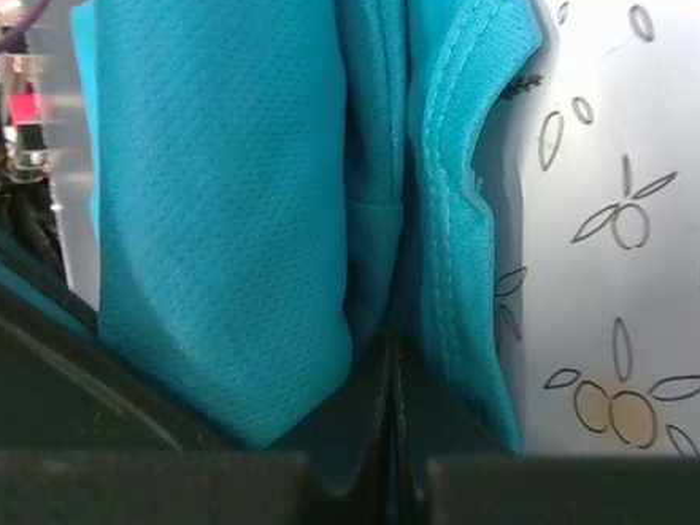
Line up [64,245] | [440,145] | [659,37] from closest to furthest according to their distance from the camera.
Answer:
1. [659,37]
2. [440,145]
3. [64,245]

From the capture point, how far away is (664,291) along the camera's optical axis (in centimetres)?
8.9

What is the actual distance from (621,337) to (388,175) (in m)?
0.052

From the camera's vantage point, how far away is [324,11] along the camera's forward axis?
10.1 cm

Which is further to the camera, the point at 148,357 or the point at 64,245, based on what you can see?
the point at 64,245

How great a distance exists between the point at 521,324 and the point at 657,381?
0.029 metres

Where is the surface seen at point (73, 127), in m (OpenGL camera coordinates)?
(-0.230, 0.113, -0.539)

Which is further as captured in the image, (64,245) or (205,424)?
(64,245)

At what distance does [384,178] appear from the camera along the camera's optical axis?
0.120 meters

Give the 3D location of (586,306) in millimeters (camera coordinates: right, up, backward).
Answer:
(40, -7, -102)

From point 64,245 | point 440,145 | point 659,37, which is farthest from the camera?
point 64,245

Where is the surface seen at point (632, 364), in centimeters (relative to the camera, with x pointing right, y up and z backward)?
(4.5, -1.6, -9.6)

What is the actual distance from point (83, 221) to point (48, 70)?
15.2cm

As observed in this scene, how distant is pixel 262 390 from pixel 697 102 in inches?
2.90

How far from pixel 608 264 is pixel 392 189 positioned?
4.3 cm

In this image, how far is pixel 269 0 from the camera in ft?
0.305

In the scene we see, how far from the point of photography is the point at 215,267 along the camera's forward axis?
9.0 centimetres

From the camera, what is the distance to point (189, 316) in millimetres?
88

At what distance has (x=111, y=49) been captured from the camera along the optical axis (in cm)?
8.8

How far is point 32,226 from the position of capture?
40.28 inches

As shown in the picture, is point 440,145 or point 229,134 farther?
point 440,145

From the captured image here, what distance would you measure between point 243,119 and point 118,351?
3.7cm

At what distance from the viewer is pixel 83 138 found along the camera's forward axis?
0.510 metres
